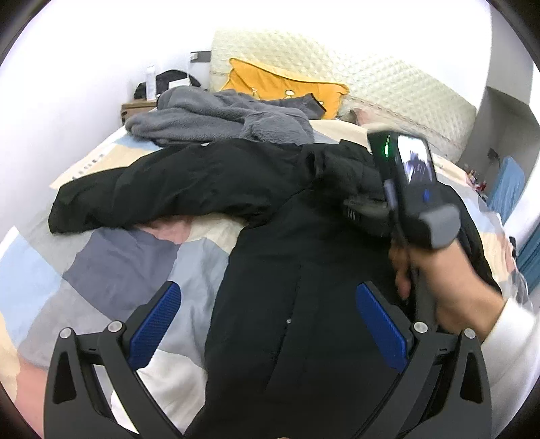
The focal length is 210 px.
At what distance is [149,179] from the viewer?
26.6 centimetres

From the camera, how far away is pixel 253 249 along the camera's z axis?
0.823ft

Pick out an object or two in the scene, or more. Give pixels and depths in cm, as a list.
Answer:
- quilted cream headboard (388, 84): 78.4 cm
- grey fleece garment (219, 118): 52.1 cm
- bedside stand (138, 108): 84.7 cm
- black puffer jacket (304, 270): 22.7 cm
- yellow pillow (287, 84): 82.8 cm

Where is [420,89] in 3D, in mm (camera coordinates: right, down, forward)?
(838, -727, 730)

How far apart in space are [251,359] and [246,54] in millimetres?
1225

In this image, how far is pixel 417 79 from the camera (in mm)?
697

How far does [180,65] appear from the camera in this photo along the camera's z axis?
1003 millimetres

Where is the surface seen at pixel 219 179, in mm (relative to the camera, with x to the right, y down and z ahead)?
(-69, -63, 293)

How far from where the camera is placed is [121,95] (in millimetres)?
812

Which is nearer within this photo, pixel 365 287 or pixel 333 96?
pixel 365 287

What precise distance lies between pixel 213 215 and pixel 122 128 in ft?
1.954

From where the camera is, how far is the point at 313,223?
11.22 inches

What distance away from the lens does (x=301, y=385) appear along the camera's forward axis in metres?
0.122

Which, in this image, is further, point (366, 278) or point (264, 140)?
point (264, 140)

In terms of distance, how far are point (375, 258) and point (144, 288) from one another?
288 millimetres

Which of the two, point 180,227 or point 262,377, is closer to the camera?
point 262,377

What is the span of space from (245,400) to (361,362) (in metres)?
0.097

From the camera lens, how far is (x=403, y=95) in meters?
0.789
